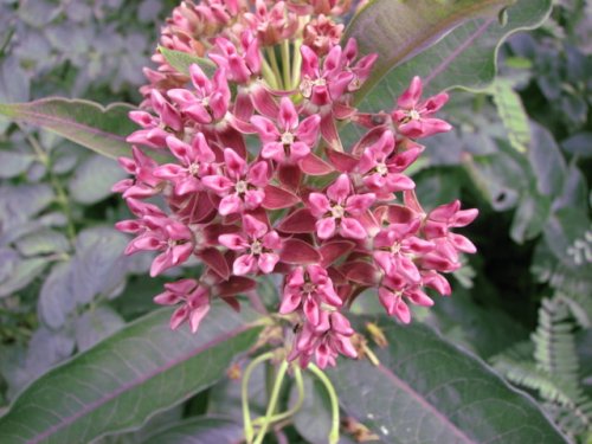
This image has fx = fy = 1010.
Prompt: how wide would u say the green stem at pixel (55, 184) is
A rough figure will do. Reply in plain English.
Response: Looks like 2 mm.

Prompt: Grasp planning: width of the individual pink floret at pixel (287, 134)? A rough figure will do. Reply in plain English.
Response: It's about 11 mm across.

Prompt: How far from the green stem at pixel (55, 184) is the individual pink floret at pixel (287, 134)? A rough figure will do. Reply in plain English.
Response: approx 97 mm

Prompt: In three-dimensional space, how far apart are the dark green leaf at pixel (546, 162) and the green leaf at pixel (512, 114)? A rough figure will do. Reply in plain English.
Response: 23 mm or so.

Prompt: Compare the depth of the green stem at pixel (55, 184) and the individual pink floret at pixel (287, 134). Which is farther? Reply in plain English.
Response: That's the green stem.

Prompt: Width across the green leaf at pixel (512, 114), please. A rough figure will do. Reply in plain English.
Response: 7 mm

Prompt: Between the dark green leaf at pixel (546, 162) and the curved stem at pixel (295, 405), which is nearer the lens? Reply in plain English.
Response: Pretty sure it's the curved stem.

